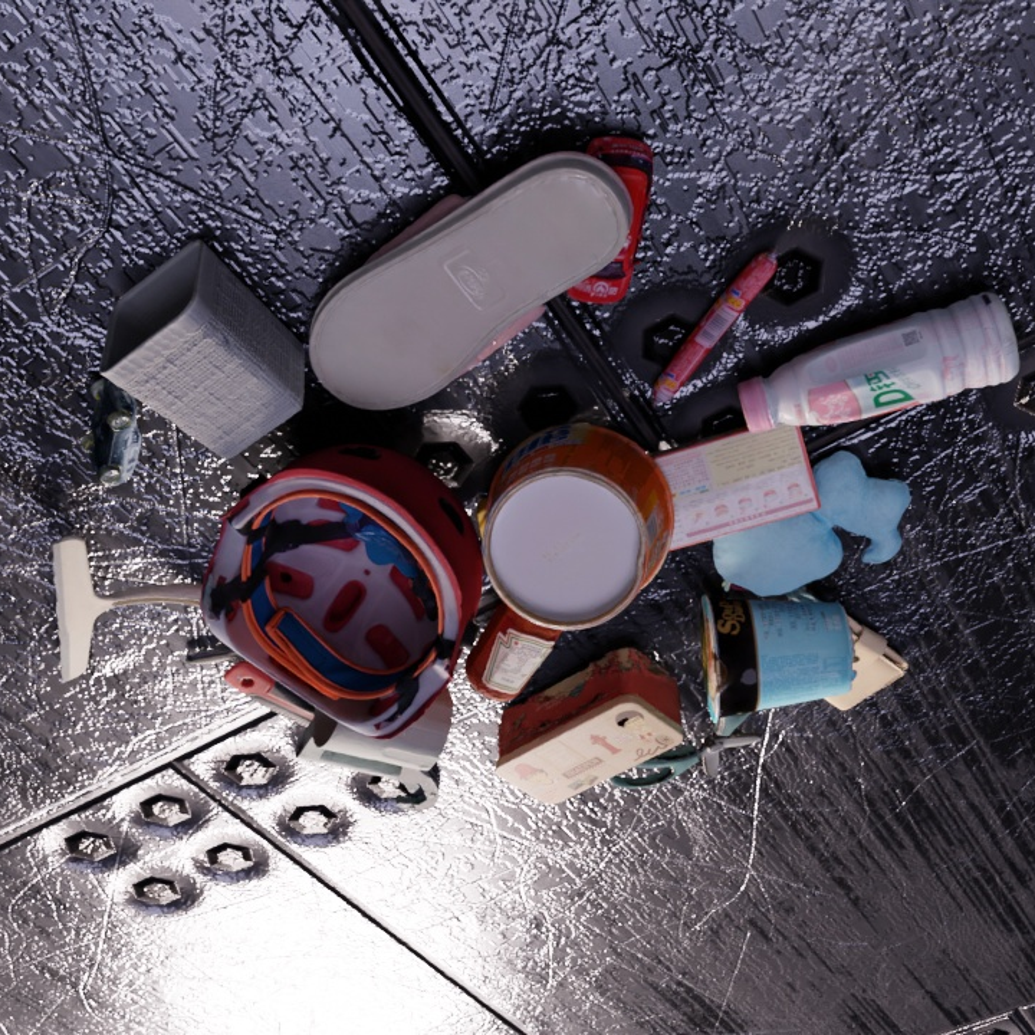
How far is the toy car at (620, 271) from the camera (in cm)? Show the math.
Endpoints: (623, 135), (602, 304)
Real size ≈ 11.5 cm
Size in the image = sqrt((623 - 602)^2 + (304 - 135)^2) = 170 px
Focal length ≈ 1320 px
Depth = focal length * real size / size in the image = 1320 * 11.5 / 170 = 89.3 cm
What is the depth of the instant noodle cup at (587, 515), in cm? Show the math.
Endpoints: (575, 423), (575, 630)
Real size ≈ 15.6 cm
Size in the image = 630 - 423 = 207 px
Depth = focal length * real size / size in the image = 1320 * 15.6 / 207 = 99.5 cm
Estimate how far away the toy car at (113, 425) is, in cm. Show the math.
Endpoints: (114, 384), (107, 487)
Real size ≈ 7.7 cm
Size in the image = sqrt((114 - 107)^2 + (487 - 384)^2) = 103 px
Depth = focal length * real size / size in the image = 1320 * 7.7 / 103 = 98.7 cm
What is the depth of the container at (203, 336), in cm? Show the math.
Endpoints: (132, 286), (270, 431)
Real size ≈ 14.0 cm
Size in the image = sqrt((270 - 132)^2 + (431 - 286)^2) = 200 px
Depth = focal length * real size / size in the image = 1320 * 14.0 / 200 = 92.4 cm
